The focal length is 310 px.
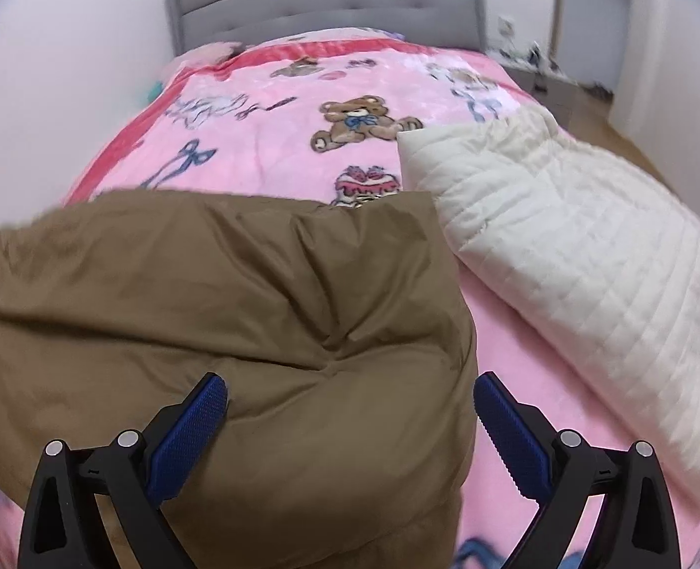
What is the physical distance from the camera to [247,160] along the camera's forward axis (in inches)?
17.73

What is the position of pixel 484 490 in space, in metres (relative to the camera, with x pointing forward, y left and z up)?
(0.169, -0.098, -0.150)

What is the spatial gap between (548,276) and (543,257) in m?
0.017

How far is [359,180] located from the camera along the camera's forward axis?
15.04 inches

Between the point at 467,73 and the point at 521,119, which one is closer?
the point at 521,119

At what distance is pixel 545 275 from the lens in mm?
204

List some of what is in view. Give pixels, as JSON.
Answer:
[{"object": "folded brown jacket", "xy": [231, 324]}]

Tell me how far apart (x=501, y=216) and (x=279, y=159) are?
0.340 metres

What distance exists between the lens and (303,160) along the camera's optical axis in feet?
1.406

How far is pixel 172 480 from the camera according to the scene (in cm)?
5.9

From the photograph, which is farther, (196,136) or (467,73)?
(467,73)

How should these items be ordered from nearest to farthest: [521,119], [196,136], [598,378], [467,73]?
[598,378] → [521,119] → [196,136] → [467,73]

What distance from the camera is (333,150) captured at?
0.435 meters

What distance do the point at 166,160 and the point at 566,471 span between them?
2.246 ft

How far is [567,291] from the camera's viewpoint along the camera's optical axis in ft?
0.631

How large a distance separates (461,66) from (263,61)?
67.9 centimetres

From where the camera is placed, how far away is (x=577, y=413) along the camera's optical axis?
0.189 m

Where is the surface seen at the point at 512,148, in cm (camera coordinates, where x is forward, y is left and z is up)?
(28.5, -18.2, 15.4)
